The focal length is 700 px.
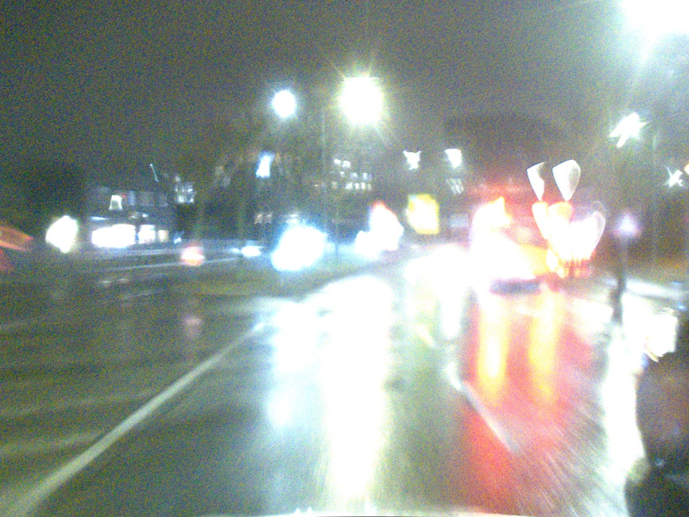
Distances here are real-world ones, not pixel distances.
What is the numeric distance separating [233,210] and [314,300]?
4.32 m

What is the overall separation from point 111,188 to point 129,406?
3420cm

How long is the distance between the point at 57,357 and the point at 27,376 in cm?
124

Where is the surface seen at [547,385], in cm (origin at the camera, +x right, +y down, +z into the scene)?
(233, 139, 792)

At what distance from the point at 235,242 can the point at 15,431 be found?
19792mm

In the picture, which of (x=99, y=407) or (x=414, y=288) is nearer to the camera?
(x=99, y=407)

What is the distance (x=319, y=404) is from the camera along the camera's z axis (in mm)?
6941

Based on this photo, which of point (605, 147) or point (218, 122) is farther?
point (218, 122)

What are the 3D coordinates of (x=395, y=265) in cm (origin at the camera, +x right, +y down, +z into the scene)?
(564, 70, 7704)

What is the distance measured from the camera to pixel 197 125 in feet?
77.3

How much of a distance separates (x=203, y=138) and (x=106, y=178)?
54.8 feet

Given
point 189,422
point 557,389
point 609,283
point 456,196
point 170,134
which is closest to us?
point 189,422

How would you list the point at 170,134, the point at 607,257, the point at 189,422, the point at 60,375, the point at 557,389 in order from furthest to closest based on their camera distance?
the point at 170,134 → the point at 607,257 → the point at 60,375 → the point at 557,389 → the point at 189,422

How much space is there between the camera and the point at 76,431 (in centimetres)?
588

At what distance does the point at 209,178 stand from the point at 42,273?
957 cm

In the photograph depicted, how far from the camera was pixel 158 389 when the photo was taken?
747cm

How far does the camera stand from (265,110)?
24490 millimetres

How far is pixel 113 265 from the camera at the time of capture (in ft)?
152

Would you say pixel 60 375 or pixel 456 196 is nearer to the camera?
pixel 60 375

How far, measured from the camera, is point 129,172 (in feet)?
130

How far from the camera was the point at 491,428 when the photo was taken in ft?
19.9

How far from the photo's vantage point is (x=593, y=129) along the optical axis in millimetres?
24944

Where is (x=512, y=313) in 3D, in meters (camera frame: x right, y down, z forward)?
(6.83, 2.12, 28.00)
